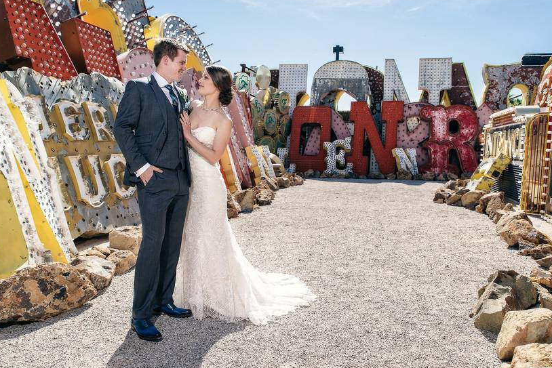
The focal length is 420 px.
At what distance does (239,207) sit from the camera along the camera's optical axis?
709 centimetres

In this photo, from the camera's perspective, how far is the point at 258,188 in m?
9.07

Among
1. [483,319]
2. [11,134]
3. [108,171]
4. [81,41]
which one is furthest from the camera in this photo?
[81,41]

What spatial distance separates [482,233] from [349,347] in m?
3.97

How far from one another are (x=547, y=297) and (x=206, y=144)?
265cm

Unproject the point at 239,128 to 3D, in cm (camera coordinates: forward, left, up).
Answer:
(945, 83, 124)

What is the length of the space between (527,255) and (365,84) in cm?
1117

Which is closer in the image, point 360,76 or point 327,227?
point 327,227

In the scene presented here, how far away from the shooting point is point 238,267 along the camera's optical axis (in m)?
3.02

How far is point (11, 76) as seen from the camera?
4.59 m

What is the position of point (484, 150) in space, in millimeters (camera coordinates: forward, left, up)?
(11856, -5751, 933)

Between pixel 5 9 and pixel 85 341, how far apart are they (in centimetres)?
471

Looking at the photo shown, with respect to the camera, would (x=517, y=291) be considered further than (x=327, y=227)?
No

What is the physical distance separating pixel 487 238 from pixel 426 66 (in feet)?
34.8

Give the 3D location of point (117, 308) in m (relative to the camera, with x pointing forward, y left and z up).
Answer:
(3.07, 1.17, -0.92)

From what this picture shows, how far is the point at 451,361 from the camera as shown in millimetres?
2362

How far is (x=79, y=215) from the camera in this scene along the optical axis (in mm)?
4721

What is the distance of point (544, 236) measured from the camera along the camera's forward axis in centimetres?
473

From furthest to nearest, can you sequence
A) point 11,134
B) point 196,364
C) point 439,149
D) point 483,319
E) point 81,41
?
point 439,149 > point 81,41 > point 11,134 > point 483,319 > point 196,364

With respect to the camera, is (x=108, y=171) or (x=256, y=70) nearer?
(x=108, y=171)

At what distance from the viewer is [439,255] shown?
4.61 metres

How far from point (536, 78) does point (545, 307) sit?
13587 mm

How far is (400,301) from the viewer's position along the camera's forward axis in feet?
10.7
